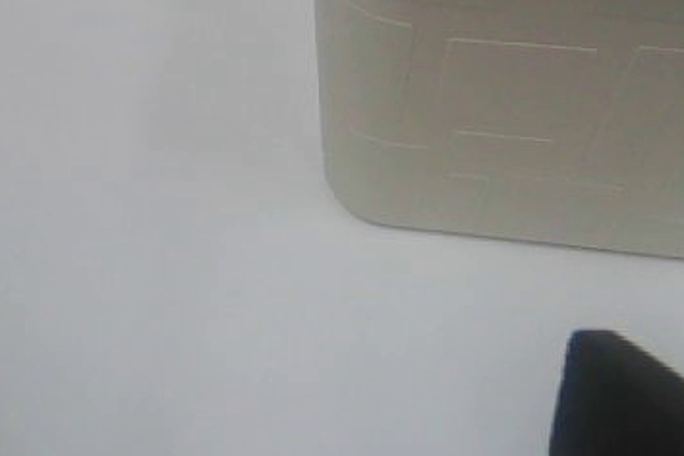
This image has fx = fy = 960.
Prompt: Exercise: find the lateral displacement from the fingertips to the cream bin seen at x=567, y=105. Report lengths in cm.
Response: 10.8 right

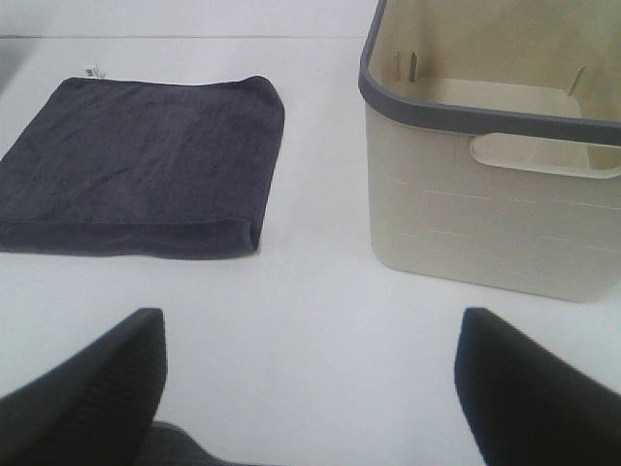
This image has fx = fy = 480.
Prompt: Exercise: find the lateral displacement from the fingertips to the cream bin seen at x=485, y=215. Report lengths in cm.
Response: 13.3 right

